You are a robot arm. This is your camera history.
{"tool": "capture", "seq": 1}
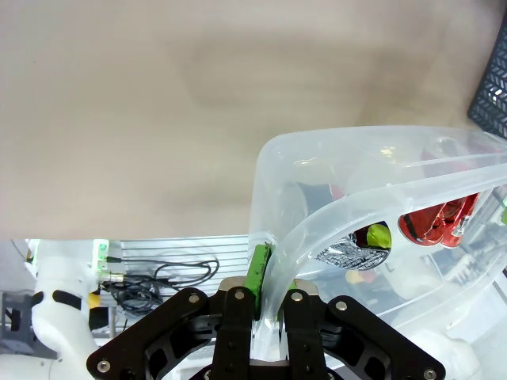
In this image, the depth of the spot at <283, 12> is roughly 0.25 meters.
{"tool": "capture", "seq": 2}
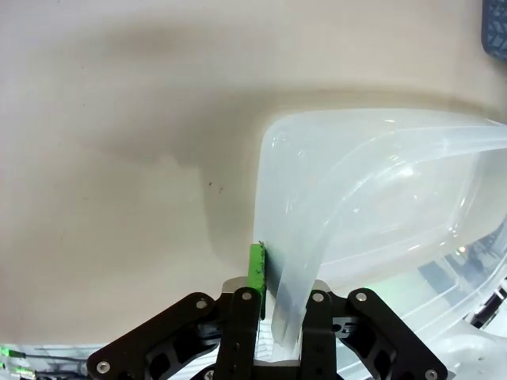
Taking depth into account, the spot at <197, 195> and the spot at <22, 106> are 0.12 meters apart.
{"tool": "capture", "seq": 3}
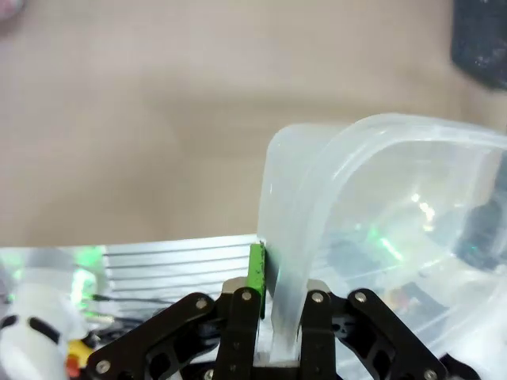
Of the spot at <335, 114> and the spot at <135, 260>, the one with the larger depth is the spot at <135, 260>.
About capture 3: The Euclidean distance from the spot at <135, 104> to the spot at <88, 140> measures 0.07 meters.
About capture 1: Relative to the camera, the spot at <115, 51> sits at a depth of 0.23 meters.
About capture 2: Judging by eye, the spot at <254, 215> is 0.19 meters from the camera.
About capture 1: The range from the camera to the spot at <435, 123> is 0.41 meters.
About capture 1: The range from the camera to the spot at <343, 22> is 0.27 meters.
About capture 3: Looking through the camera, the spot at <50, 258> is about 0.41 meters away.
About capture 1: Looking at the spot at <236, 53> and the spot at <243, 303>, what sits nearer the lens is the spot at <243, 303>.
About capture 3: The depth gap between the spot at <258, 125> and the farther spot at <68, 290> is 0.07 meters.
